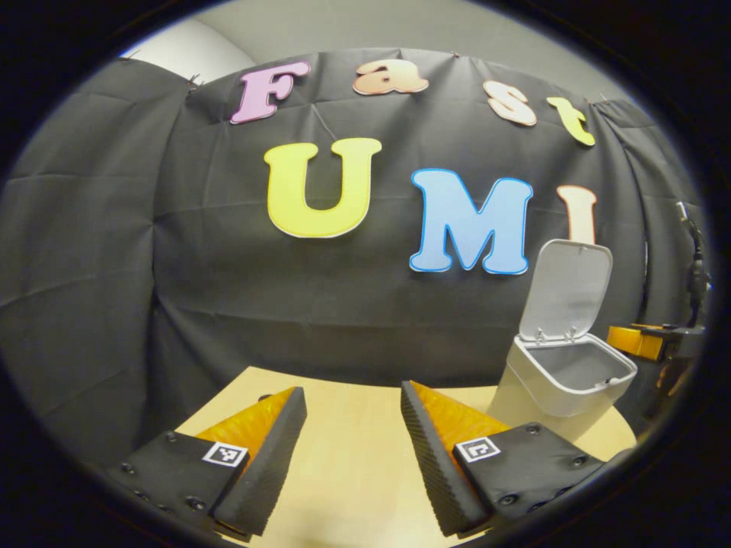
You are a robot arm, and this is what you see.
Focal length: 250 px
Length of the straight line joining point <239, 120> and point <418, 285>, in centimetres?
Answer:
Roughly 96.6 centimetres in a straight line.
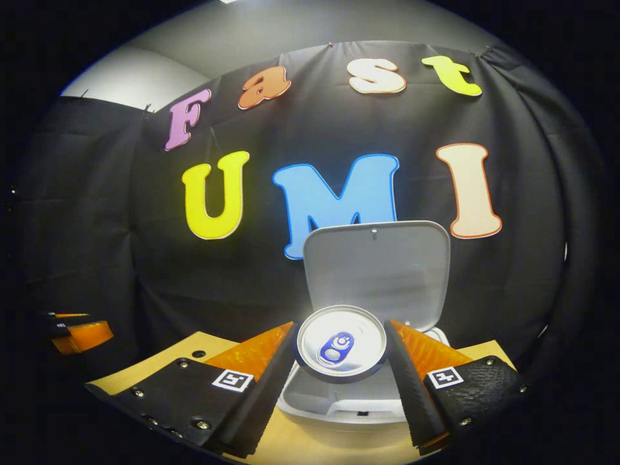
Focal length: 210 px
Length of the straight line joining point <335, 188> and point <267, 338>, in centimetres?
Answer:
Roughly 46.2 centimetres in a straight line.
